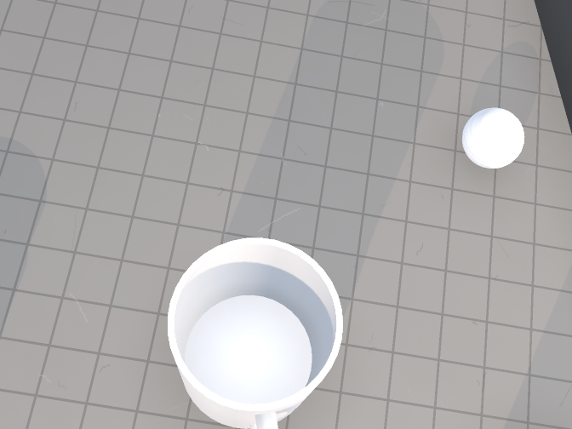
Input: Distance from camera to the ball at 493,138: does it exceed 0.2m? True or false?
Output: true
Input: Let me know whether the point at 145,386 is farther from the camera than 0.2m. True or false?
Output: true
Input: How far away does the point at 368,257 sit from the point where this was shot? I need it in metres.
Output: approx. 0.465m
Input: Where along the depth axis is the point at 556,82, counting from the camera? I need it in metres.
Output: approx. 0.522m
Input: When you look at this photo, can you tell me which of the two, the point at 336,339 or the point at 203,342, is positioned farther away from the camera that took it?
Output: the point at 203,342
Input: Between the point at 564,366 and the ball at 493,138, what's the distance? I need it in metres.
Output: approx. 0.149m
